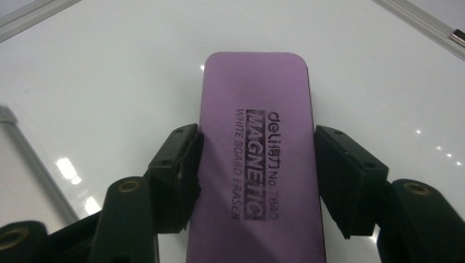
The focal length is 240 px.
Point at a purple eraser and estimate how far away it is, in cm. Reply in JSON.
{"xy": [256, 225], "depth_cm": 7.8}
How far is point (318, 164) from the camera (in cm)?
8.6
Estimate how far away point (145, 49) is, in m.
0.153
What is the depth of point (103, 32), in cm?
15.8
